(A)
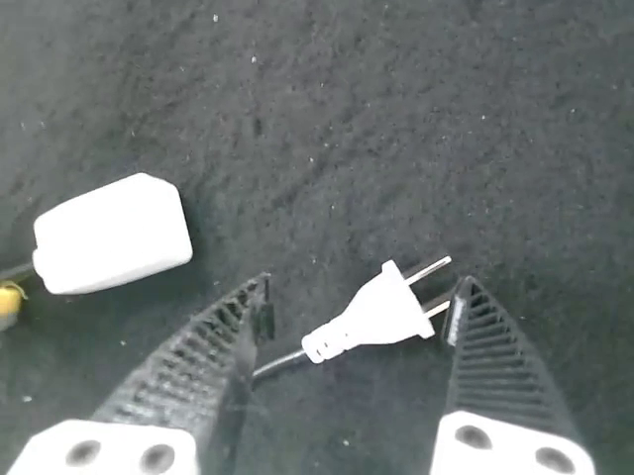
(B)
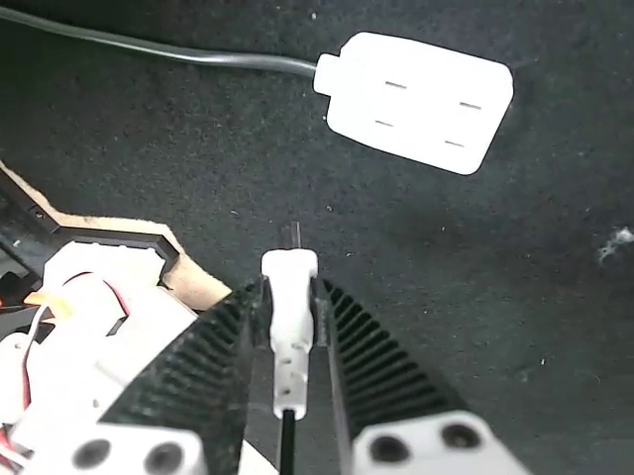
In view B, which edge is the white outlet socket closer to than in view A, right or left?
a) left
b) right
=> b)
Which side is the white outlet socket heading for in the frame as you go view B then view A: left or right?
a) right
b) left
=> b)
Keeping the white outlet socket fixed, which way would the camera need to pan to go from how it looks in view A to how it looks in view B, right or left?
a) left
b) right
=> a)
